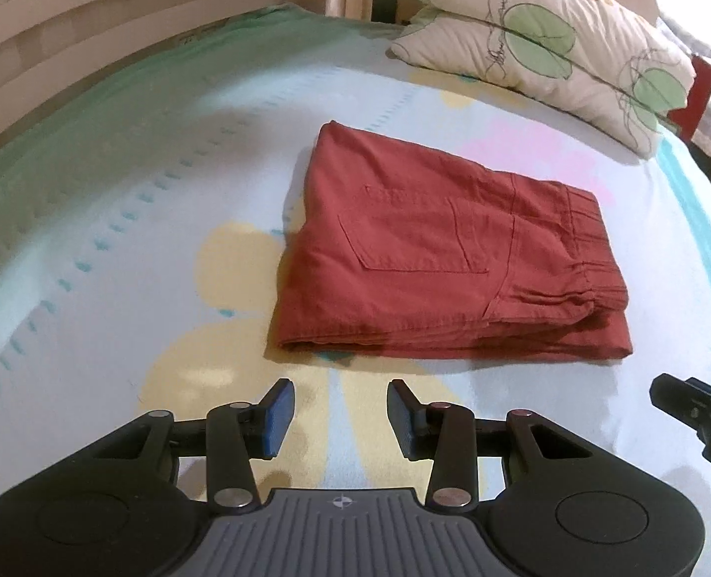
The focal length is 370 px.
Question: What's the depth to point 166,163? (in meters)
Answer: That's 0.345 meters.

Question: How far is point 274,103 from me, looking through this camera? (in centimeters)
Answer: I'd estimate 45.0 centimeters.

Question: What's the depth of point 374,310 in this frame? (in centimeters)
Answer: The camera is 20.2 centimeters from point 374,310.

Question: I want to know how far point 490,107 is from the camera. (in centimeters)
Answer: It's about 50.9 centimeters away.

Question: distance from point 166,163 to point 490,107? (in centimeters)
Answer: It's about 46.5 centimeters.

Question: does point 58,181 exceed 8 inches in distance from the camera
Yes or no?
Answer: yes

